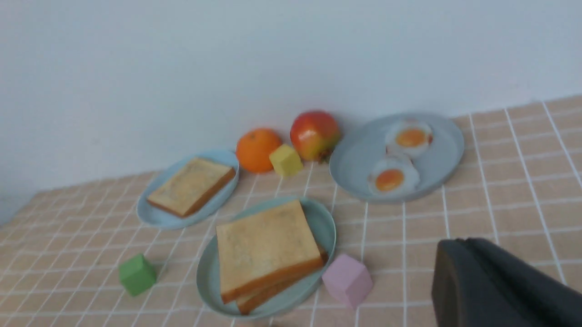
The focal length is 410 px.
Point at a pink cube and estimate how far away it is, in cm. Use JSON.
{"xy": [346, 277], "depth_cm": 42.6}
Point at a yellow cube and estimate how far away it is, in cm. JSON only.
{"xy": [285, 160], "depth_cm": 64.9}
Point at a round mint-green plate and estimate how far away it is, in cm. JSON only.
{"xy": [296, 294], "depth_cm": 47.4}
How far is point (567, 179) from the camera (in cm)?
46.5
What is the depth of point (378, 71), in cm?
59.9
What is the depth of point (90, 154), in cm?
84.6
